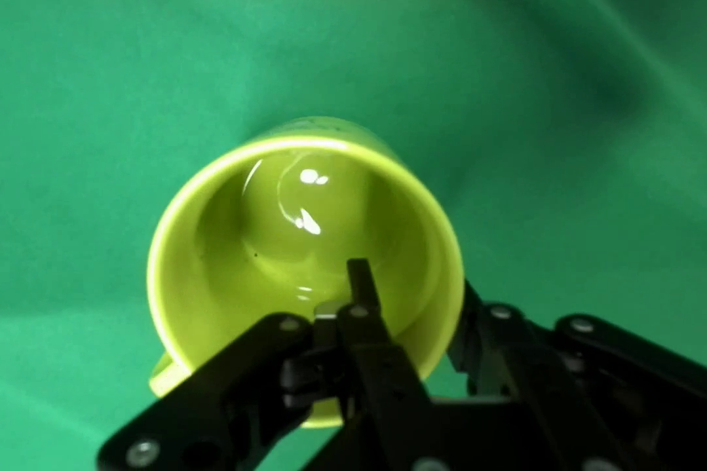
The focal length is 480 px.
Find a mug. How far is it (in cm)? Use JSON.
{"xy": [309, 200], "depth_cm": 20.5}
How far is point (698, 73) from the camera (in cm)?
19.1
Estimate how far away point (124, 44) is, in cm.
19.7
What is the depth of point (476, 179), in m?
0.209
